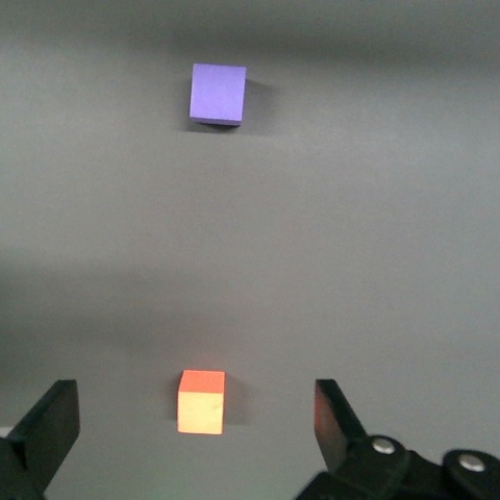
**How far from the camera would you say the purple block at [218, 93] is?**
~18.4 in

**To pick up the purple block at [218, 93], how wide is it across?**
~2.4 in

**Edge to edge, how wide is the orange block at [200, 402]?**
~2.5 in

